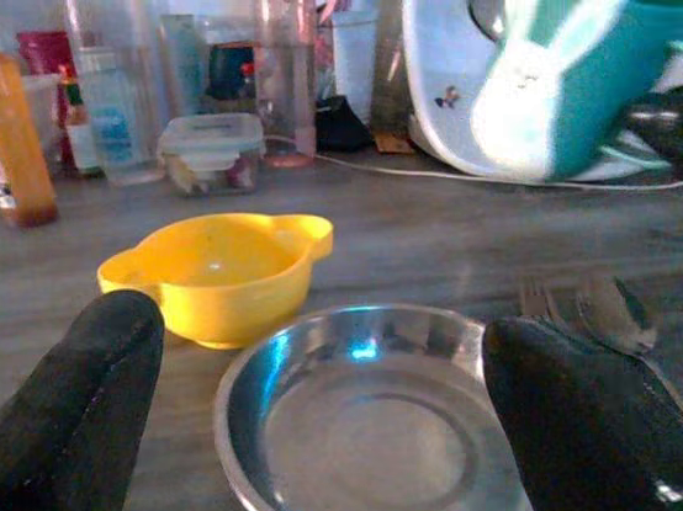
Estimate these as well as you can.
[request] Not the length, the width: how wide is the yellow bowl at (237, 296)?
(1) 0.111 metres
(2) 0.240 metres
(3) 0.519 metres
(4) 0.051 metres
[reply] 1
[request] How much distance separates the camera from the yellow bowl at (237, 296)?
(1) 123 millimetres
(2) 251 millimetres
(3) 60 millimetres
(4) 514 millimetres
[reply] 2
